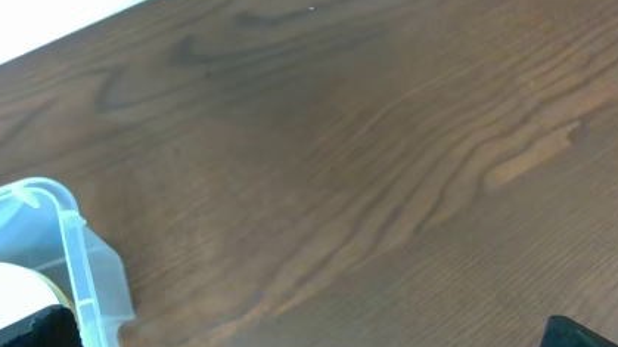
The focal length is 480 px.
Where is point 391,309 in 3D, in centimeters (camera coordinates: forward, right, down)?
(40.5, 7.0, 11.5)

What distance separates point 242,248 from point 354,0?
0.933 feet

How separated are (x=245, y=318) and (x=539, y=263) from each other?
25.9 centimetres

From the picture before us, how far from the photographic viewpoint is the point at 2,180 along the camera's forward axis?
0.439 meters

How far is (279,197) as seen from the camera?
43.7cm

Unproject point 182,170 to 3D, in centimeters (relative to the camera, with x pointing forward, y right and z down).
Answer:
(44.4, -11.8, -0.3)

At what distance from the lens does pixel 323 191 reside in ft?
1.440

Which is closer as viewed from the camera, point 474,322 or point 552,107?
point 474,322

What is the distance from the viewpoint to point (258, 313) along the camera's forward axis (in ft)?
1.322

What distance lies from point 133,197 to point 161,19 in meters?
0.192

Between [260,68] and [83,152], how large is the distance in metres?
0.188

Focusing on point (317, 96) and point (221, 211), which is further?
point (317, 96)

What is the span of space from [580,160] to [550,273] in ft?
0.376

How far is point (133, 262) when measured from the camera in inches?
16.40

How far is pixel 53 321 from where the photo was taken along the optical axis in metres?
0.083

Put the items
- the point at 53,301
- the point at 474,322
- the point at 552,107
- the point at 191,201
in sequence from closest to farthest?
the point at 53,301 < the point at 474,322 < the point at 191,201 < the point at 552,107

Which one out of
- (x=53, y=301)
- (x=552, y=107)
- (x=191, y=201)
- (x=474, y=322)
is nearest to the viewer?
(x=53, y=301)

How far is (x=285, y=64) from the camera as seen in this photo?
1.581ft

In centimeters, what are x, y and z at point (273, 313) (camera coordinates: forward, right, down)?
(40.3, -3.0, 11.8)

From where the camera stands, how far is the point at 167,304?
40.5cm

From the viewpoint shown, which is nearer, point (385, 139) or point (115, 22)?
point (385, 139)

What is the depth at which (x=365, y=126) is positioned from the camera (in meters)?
0.461

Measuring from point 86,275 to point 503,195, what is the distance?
0.350 meters
